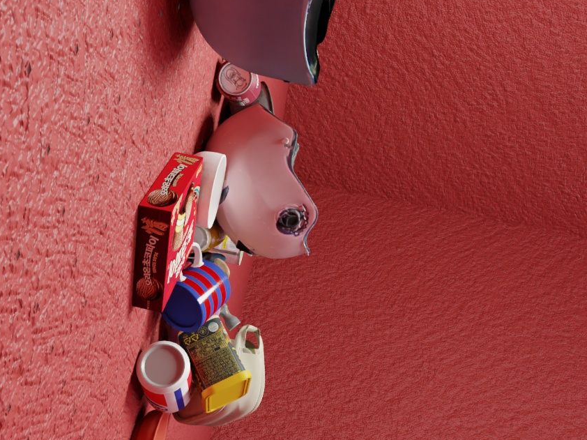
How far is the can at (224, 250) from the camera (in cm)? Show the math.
Endpoints: (220, 242), (240, 265)
Physical size ≈ 6.0 cm
Apparent size = √((240 - 220)² + (265 - 242)²) = 30 px
Focal length ≈ 640 px
Depth = focal length × physical size / apparent size = 640 × 6.0 / 30 = 128.0 cm
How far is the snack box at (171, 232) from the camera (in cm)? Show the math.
Endpoints: (175, 153), (154, 311)
Physical size ≈ 19.1 cm
Apparent size = √((175 - 154)² + (311 - 153)²) = 159 px
Depth = focal length × physical size / apparent size = 640 × 19.1 / 159 = 76.9 cm
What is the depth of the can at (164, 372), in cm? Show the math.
Endpoints: (164, 340), (165, 412)
Physical size ≈ 9.9 cm
Apparent size = √((165 - 164)² + (412 - 340)²) = 72 px
Depth = focal length × physical size / apparent size = 640 × 9.9 / 72 = 88.0 cm
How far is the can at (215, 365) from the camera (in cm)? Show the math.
Endpoints: (200, 327), (235, 400)
Physical size ≈ 11.9 cm
Apparent size = √((235 - 200)² + (400 - 327)²) = 81 px
Depth = focal length × physical size / apparent size = 640 × 11.9 / 81 = 94.0 cm
